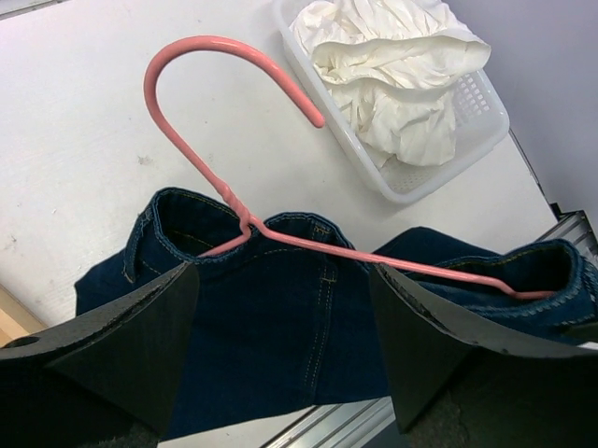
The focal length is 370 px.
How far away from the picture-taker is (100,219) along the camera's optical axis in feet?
1.67

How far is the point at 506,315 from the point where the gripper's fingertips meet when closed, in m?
0.10

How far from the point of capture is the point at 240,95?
58.3cm

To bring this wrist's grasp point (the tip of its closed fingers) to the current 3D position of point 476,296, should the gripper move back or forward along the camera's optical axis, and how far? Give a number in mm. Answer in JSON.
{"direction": "forward", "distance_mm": 35}

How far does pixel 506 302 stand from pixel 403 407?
0.11 m

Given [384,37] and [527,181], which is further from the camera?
[527,181]

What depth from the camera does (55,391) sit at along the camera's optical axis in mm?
63

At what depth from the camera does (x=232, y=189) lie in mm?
561

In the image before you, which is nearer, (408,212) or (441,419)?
(441,419)

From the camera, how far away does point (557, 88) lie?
650mm

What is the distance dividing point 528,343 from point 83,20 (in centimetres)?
67.6

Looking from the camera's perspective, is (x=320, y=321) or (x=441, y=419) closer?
(x=441, y=419)

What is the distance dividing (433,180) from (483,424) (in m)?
0.51

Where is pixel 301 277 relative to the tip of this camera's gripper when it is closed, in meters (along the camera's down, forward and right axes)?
(0.017, 0.102, 0.008)

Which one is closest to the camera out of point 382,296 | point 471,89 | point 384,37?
point 382,296

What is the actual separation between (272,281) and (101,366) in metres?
0.17

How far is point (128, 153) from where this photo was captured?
0.53m

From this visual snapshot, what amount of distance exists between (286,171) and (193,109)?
0.557ft

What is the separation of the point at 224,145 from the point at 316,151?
14.8cm

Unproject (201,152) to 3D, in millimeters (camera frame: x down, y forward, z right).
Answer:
(-115, 556, -145)

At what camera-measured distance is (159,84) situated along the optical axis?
1.812ft

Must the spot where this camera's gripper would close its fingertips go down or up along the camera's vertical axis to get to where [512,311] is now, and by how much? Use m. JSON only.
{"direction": "down", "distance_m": 0.021}

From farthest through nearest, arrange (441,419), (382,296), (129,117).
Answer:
(129,117), (382,296), (441,419)

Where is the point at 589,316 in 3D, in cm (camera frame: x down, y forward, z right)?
(4.5, 18.3, 14.7)

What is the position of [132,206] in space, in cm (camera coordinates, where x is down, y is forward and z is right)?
(-3.1, 52.2, -23.5)

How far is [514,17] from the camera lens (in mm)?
651

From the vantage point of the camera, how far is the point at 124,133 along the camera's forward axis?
0.53 m
